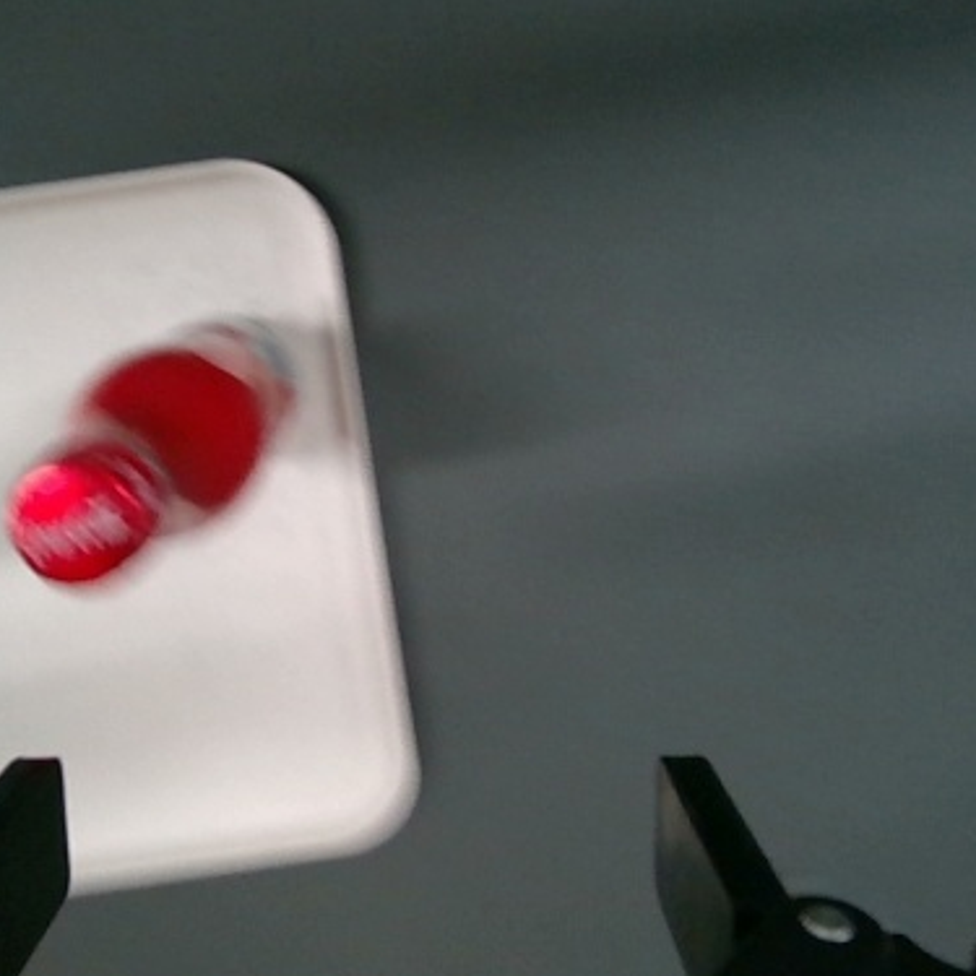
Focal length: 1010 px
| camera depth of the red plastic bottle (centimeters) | 25.0 |
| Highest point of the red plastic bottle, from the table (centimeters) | 14.9 |
